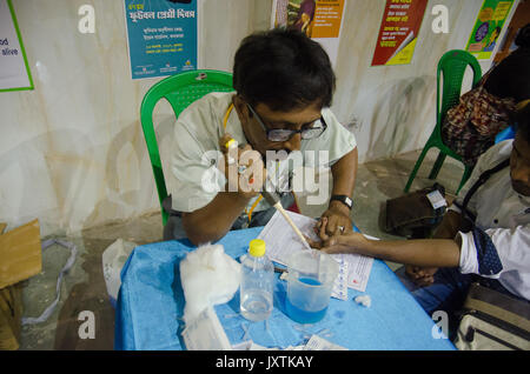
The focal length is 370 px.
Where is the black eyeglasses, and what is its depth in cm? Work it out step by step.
Location: (291, 133)
Opposite edges: (258, 122), (323, 132)
Size in the image = √((323 - 258)² + (132 - 122)²) = 66 px
Physical size ≈ 13.2 cm
Distance = focal length × physical size / size in the image = 370 × 13.2 / 66 = 74.0 cm
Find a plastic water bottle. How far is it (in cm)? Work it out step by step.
Location: (257, 282)
Opposite edges: (256, 320), (257, 239)
Size in the image = √((257 - 256)² + (320 - 239)²) = 81 px
Physical size ≈ 14.8 cm
Distance = focal length × physical size / size in the image = 370 × 14.8 / 81 = 67.6 cm
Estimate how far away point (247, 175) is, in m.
0.684
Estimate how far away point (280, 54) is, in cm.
66.0
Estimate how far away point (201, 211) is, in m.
0.749
